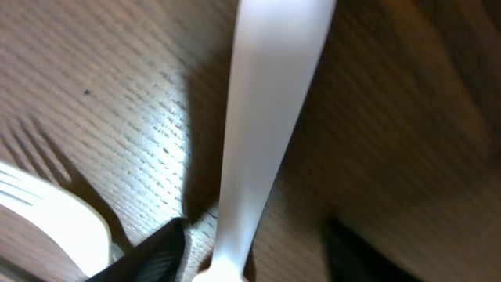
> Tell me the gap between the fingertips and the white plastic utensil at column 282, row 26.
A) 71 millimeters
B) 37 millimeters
A
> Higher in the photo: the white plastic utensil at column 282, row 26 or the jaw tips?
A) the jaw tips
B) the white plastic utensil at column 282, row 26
B
